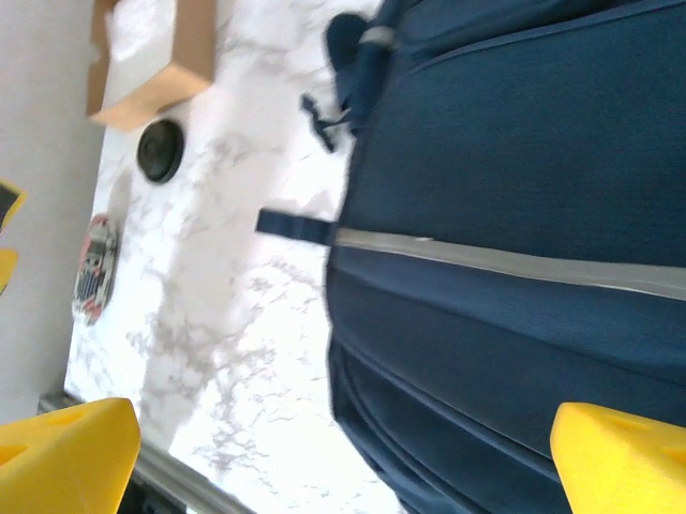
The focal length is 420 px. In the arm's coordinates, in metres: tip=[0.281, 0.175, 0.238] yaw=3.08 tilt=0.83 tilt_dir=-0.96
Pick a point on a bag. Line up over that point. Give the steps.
Bag: pixel (515, 161)
Going straight down, the gripper lands at: (471, 388)
Error right in the image ≈ 0.019 m
Error up in the image ≈ 0.092 m
Image right, in the arm's axes = (cos(yaw), sin(yaw)) = (cos(3.08), sin(3.08)) = (-0.998, 0.062)
Image up, in the arm's axes = (-sin(yaw), cos(yaw)) = (-0.062, -0.998)
Move = error right * image right + error up * image up = 0.019 * (-0.998, 0.062) + 0.092 * (-0.062, -0.998) = (-0.025, -0.091) m
Target = tip + move = (0.281, 0.175) + (-0.025, -0.091) = (0.256, 0.084) m
Distance to move = sqrt((-0.025)^2 + (-0.091)^2) = 0.094 m
Lined up before the move (within 0.02 m)? 0.094 >= 0.02, so no
